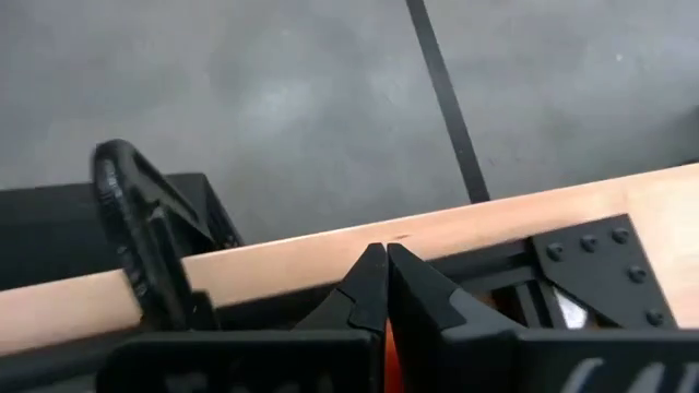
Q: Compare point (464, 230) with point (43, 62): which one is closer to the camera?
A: Point (464, 230) is in front.
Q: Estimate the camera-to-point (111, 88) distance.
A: Close to 955 mm.
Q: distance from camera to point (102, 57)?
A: 983 mm.
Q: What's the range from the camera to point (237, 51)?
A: The camera is 1063 mm from point (237, 51).
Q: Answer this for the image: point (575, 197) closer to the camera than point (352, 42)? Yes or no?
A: yes
